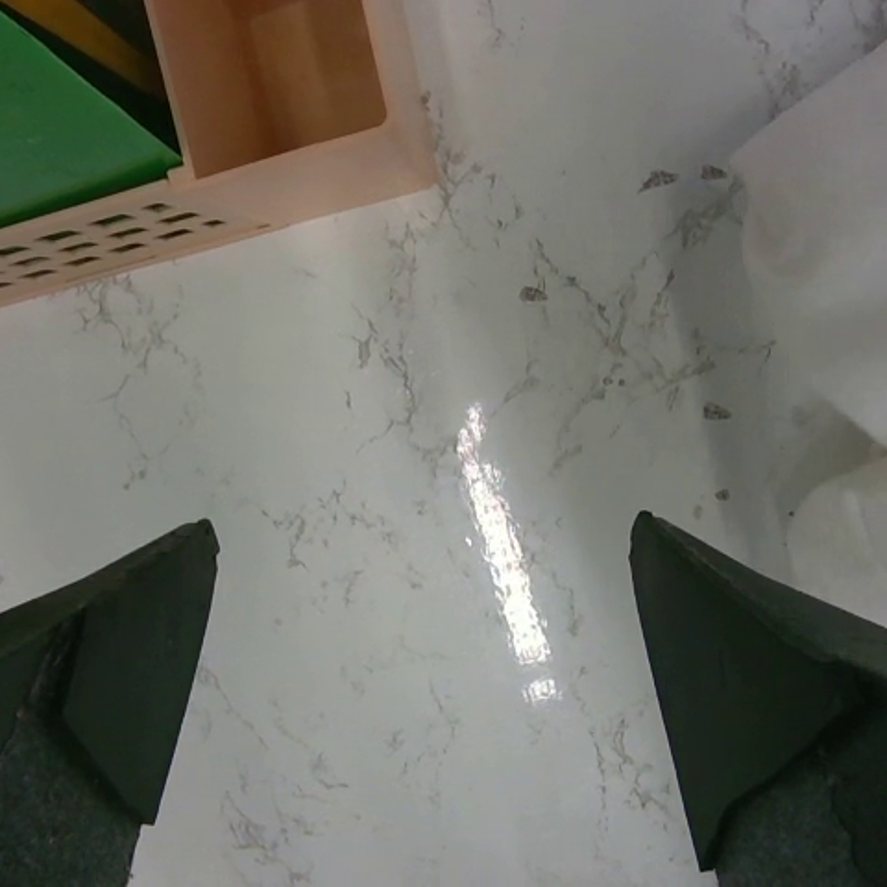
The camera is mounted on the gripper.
- How far past the fingertips, in the pointing direction, is the white cloth at (874, 239)? No need to be exact.
- 0.10 metres
- Is the gripper more to the left than the white cloth at (874, 239) is? True or false?
- True
